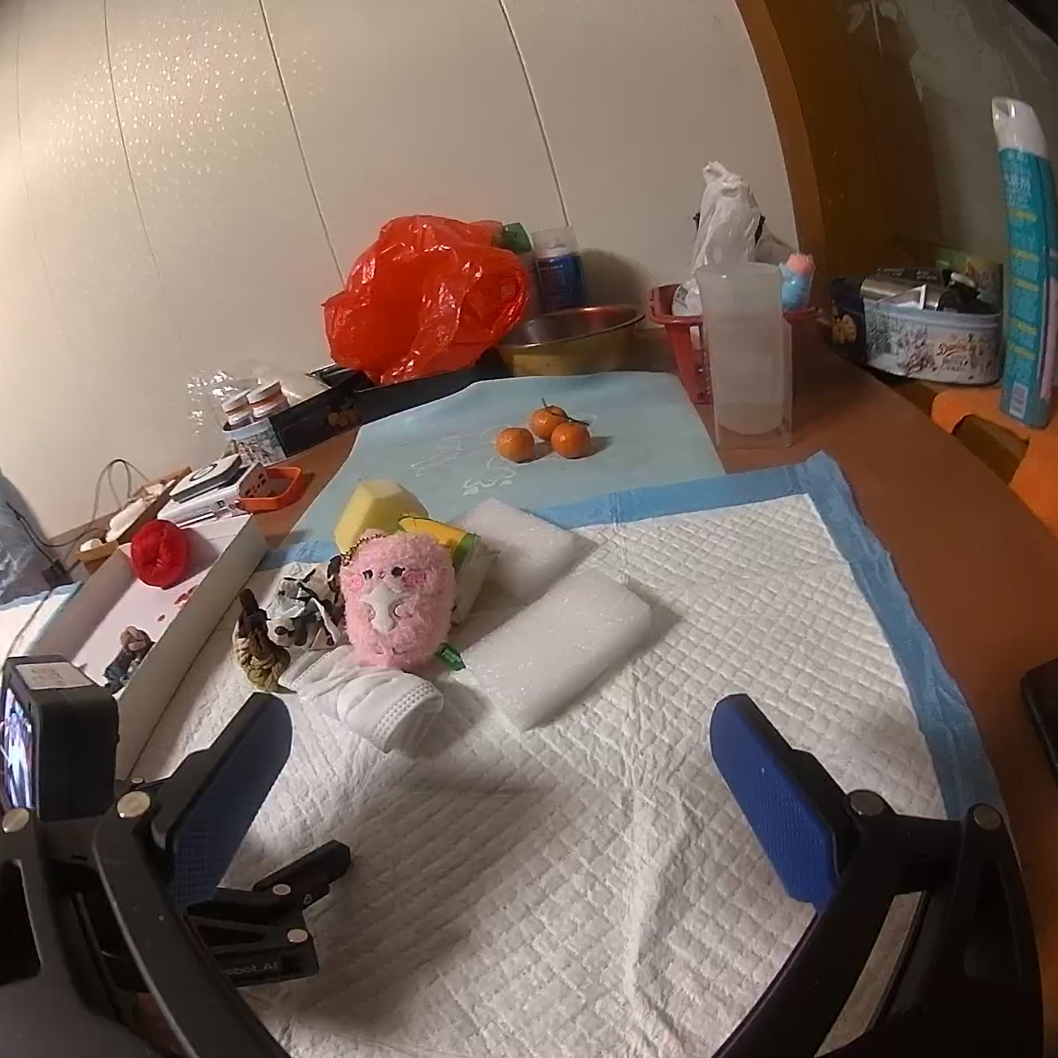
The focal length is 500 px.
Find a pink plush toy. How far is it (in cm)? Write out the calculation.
Pixel: (399, 582)
Endpoints: (345, 606), (453, 596)
Size in the image = sqrt((453 - 345)^2 + (606 - 596)^2) = 108 px
Physical size: about 5.9 cm
Distance = focal length * physical size / size in the image = 500 * 5.9 / 108 = 27.3 cm
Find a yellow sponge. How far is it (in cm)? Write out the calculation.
Pixel: (376, 504)
Endpoints: (336, 523), (410, 494)
Size in the image = sqrt((410 - 336)^2 + (523 - 494)^2) = 79 px
Physical size: about 5.6 cm
Distance = focal length * physical size / size in the image = 500 * 5.6 / 79 = 35.4 cm
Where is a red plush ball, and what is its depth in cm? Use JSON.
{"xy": [159, 548], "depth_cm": 42.2}
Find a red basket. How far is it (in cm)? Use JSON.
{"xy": [684, 328], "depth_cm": 41.7}
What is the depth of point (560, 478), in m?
0.415
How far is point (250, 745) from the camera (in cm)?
8.7
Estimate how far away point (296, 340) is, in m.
0.825
